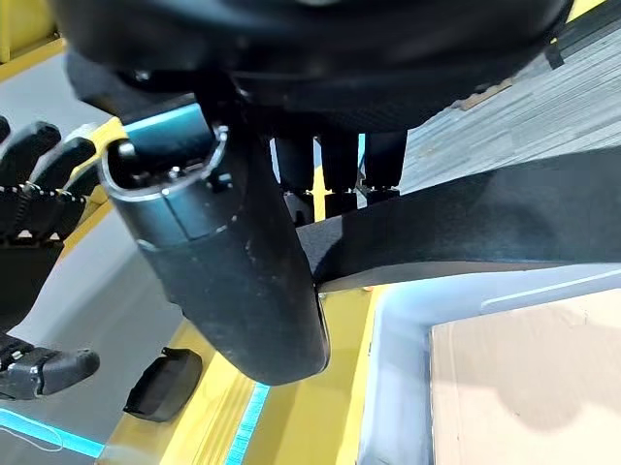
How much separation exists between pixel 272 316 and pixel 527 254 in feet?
0.247

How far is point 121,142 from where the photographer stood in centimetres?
6.2

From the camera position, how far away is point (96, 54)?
0.049m

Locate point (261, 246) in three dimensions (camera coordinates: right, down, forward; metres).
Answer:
(-0.012, 0.001, 0.072)

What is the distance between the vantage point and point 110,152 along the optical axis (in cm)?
6.2

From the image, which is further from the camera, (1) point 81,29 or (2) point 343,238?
(2) point 343,238

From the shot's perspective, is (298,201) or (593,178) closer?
(593,178)

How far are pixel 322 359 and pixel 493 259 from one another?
7.1cm

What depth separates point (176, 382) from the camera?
2.023 feet

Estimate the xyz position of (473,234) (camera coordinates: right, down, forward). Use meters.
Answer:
(0.050, -0.002, 0.090)

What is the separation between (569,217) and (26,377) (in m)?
0.333

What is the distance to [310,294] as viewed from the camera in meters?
0.095

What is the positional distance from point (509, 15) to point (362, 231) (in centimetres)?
7.1

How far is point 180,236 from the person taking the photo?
0.206 feet

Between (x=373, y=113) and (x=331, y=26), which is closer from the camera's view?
(x=331, y=26)

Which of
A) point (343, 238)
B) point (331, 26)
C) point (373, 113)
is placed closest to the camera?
point (331, 26)

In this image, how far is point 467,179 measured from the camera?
0.098 metres

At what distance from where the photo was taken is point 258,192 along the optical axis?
0.069 metres

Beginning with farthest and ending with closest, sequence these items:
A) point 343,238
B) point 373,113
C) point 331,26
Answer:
point 343,238, point 373,113, point 331,26

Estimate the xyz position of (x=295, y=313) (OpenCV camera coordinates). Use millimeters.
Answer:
(-5, 22, 91)

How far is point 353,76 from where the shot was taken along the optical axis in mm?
52
